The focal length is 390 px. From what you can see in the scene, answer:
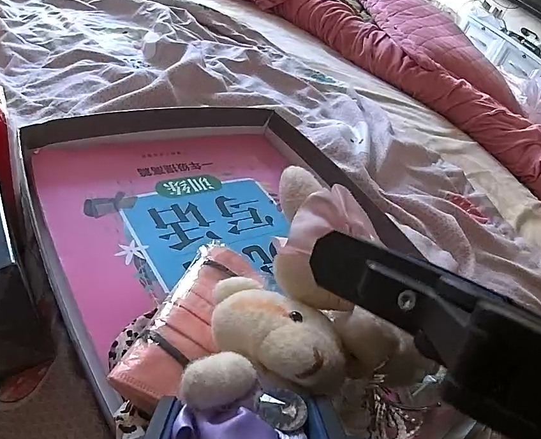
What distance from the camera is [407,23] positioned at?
87.4 centimetres

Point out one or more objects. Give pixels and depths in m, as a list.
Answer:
- bed (124,51): 0.469 m

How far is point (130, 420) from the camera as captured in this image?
11.4 centimetres

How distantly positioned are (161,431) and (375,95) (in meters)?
0.68

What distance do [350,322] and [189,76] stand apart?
34.5 centimetres

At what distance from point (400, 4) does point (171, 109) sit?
3.173 ft

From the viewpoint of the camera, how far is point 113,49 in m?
0.46

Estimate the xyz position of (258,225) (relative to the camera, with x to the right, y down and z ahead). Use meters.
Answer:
(-0.008, 0.004, 0.269)

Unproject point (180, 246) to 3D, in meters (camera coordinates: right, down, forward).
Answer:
(-0.054, 0.016, 0.229)

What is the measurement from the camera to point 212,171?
29.9cm

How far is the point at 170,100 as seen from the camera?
1.180ft

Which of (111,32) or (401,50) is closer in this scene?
(111,32)

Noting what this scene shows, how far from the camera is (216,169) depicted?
11.91 inches

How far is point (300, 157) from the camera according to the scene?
34.1cm

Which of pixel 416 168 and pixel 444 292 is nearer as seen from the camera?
pixel 444 292

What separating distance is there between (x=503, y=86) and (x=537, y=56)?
120.2 centimetres

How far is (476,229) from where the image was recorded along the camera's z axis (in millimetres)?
379

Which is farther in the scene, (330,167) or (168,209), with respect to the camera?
(330,167)
